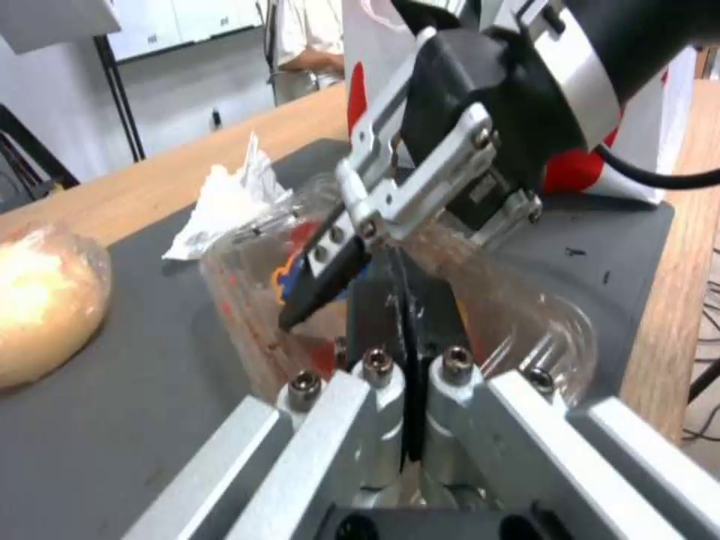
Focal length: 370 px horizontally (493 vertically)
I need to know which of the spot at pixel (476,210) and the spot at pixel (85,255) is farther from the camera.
the spot at pixel (85,255)
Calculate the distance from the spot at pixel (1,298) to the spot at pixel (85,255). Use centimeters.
5 centimetres
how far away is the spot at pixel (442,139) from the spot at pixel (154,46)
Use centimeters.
286 centimetres
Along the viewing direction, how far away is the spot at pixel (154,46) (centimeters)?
239 centimetres
